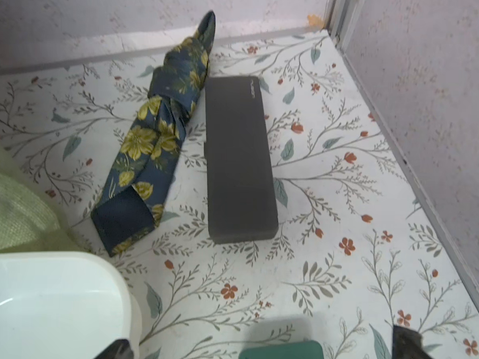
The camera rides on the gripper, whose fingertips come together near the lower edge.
- Along the approach direction, how far must the gripper still advance to reach the black case near 240,178 in metres? Use a full sentence.
- The black case near 240,178 lies ahead of the gripper tips, along the gripper axis, by 0.201 m.
- left or right to line up w/ the black case near 240,178? Use a full sentence.
- Measured against the claw, the black case near 240,178 lies left.
